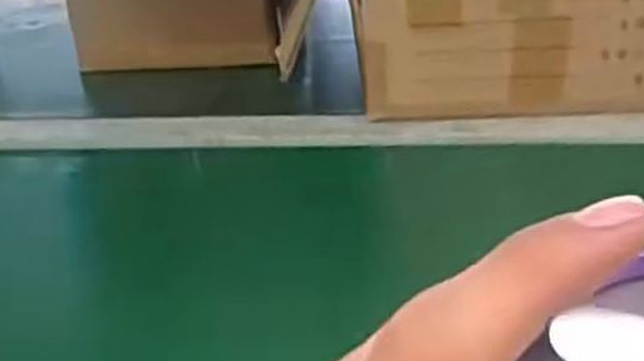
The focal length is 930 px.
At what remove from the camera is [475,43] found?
0.776 m

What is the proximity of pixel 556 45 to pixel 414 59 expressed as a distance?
0.389ft

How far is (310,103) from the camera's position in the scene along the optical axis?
1051 millimetres

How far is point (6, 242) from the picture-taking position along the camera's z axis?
0.988 meters

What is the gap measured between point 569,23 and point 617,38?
42 millimetres

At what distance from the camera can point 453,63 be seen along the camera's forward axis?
78.3cm

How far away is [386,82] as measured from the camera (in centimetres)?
78.6

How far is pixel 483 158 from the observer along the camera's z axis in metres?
0.816

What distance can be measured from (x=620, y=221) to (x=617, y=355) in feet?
0.154

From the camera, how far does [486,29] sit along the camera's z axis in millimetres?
770

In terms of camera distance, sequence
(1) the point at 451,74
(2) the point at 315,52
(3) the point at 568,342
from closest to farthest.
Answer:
(3) the point at 568,342
(1) the point at 451,74
(2) the point at 315,52

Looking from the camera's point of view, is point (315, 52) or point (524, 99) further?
point (315, 52)

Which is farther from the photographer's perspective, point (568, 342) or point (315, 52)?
point (315, 52)

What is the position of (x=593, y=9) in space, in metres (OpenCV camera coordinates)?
(0.221, -0.141, 0.757)

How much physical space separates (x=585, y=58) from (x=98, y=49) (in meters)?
0.489

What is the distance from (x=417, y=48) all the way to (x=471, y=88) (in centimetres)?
6.3

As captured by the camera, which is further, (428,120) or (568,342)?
(428,120)

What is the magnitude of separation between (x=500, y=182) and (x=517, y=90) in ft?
0.269

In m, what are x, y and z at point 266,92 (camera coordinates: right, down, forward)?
(-0.062, -0.101, 1.041)

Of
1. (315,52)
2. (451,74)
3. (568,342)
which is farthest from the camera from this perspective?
(315,52)

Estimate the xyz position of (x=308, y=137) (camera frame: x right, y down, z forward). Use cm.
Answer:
(-1.2, -3.9, 81.4)

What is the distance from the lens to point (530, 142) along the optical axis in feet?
2.639

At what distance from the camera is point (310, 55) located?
1034mm
